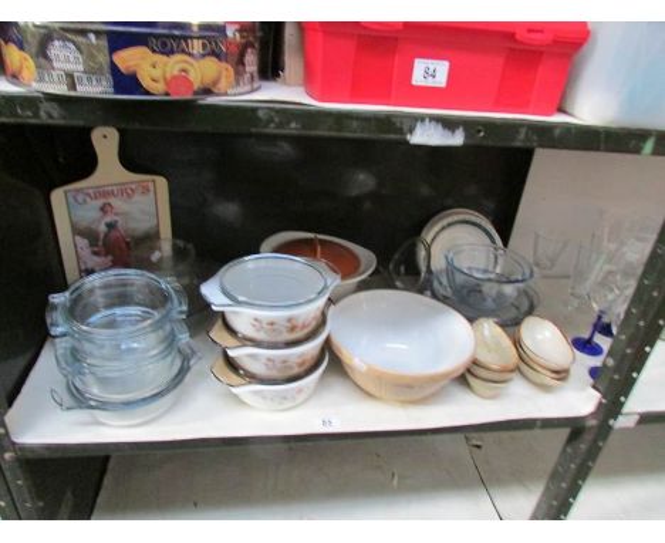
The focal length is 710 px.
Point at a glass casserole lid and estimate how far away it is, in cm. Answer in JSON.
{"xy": [273, 280], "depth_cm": 113.9}
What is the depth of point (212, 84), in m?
0.89
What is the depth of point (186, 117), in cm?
90.2
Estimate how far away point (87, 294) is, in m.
1.15
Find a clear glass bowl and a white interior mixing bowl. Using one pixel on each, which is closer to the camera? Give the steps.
Clear glass bowl: pixel (118, 333), depth: about 105.1 cm
White interior mixing bowl: pixel (399, 343), depth: about 125.4 cm
Depths: 105.1 < 125.4
Closer: clear glass bowl
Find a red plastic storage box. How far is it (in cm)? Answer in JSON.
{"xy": [442, 63], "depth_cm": 93.8}
